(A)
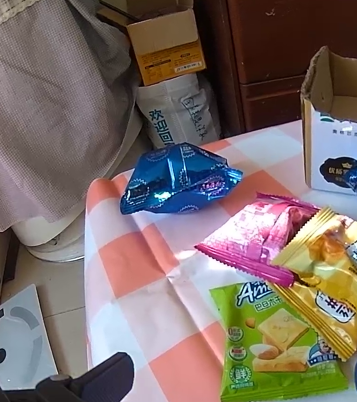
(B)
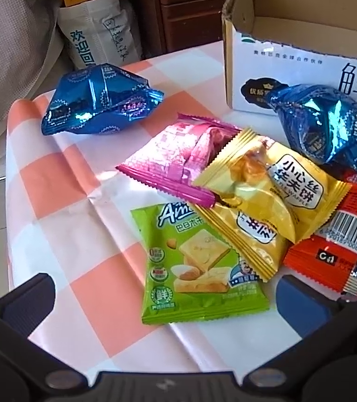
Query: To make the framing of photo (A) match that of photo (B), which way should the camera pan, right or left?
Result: right
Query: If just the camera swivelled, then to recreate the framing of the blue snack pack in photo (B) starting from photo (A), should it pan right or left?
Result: right
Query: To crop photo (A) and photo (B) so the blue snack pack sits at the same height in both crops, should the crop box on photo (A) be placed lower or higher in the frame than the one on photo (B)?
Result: lower
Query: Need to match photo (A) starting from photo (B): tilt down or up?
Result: up
